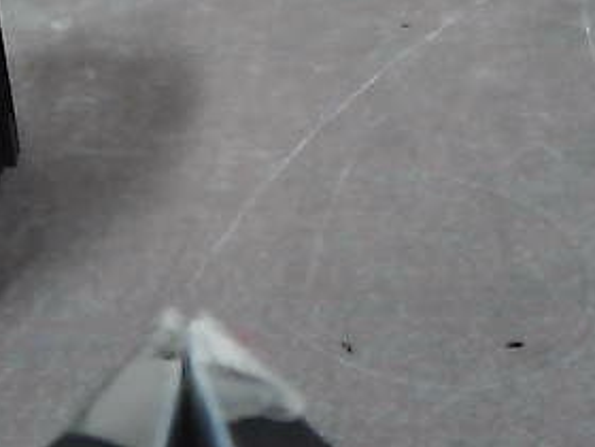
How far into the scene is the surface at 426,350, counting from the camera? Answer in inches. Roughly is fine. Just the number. 12
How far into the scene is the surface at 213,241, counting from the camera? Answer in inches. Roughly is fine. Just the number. 14
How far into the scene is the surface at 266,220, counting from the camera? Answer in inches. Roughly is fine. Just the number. 14
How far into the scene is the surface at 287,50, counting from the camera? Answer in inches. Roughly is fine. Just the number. 19
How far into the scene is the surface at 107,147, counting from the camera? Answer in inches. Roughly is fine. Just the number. 16
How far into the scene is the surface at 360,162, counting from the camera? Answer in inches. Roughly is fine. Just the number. 16
